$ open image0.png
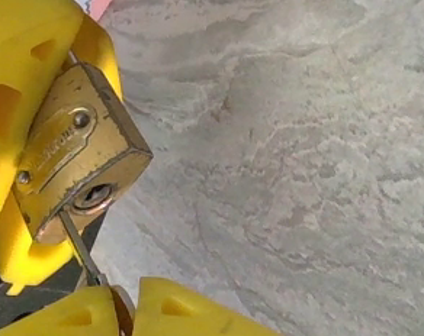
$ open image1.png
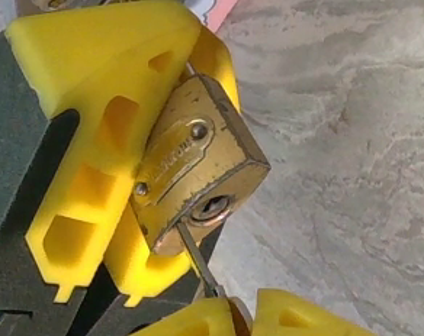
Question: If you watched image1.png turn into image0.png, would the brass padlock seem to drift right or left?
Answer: Left.

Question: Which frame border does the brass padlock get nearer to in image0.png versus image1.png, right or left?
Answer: Left.

